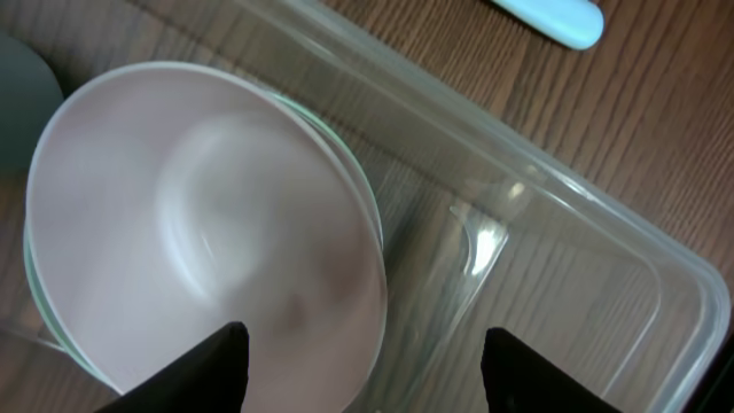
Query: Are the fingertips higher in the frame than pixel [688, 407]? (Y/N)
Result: Y.
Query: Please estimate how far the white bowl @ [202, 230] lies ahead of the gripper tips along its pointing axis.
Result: 75mm.
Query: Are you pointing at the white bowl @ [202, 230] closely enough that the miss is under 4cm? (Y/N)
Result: N.
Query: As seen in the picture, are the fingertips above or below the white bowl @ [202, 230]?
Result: Below.
